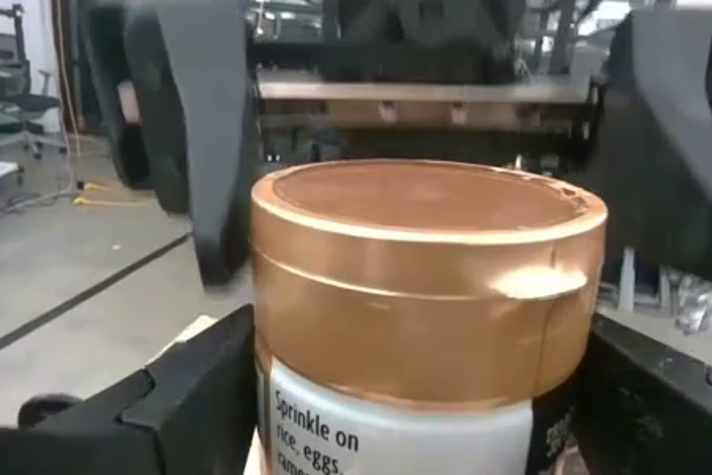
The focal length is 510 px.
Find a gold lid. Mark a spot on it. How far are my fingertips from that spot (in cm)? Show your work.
Where the fingertips would meet: pixel (413, 326), depth ~ 11.0 cm
Gold lid: pixel (428, 258), depth ~ 6.5 cm
Ahead = object depth - fingertip depth = 6.5 - 11.0 = -4.5 cm
Right of the fingertips ~ -0.2 cm
Down from the fingertips ~ -1.6 cm
Distance = sqrt(ahead**2 + right**2 + down**2) = sqrt((-4.5)**2 + (-0.2)**2 + (-1.6)**2) = 4.8 cm
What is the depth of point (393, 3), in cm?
15.1
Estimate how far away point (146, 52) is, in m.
0.128
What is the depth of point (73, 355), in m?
2.141
